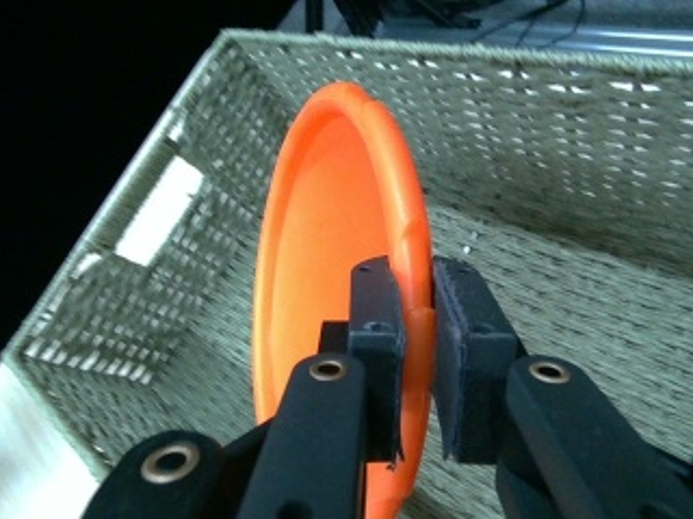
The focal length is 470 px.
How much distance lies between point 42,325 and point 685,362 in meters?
0.370

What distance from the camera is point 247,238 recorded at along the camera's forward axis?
39.9 cm

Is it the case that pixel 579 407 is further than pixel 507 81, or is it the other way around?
pixel 507 81

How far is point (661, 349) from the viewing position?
0.765ft

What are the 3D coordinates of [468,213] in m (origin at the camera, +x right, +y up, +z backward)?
(0.082, 0.031, -0.314)

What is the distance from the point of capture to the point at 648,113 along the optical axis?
192 millimetres

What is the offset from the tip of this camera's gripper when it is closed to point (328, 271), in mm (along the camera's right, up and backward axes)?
(-21, 1, -97)

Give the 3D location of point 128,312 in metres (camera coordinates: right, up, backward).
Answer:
(-0.157, -0.038, -0.345)

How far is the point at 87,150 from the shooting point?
3.508 ft

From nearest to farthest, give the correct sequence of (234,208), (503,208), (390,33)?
1. (503,208)
2. (234,208)
3. (390,33)

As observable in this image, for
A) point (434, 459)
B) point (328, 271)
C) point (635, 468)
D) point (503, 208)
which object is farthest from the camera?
point (503, 208)

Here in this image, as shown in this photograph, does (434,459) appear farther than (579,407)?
Yes

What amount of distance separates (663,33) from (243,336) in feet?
4.045

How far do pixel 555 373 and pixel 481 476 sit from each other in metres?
0.210

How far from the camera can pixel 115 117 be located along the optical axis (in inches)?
43.65

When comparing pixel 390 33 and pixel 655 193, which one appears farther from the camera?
pixel 390 33

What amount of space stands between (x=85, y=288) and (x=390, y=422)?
29.9 centimetres

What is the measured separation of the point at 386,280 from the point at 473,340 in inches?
1.04

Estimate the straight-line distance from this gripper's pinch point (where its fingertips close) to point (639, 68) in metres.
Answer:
0.144

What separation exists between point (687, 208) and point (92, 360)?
38.1 centimetres

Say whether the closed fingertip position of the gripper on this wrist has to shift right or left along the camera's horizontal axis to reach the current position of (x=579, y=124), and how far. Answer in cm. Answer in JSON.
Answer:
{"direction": "right", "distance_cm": 9.8}

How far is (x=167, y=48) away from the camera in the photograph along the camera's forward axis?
1.177 m

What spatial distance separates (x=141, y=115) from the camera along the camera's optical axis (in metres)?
1.160

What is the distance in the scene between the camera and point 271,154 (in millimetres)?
393

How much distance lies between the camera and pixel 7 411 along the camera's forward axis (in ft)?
1.570

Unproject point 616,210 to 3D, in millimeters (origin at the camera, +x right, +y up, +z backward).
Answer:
(156, 28, -266)

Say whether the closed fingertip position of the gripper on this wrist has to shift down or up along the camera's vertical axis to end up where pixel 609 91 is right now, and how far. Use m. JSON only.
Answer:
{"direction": "up", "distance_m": 0.077}
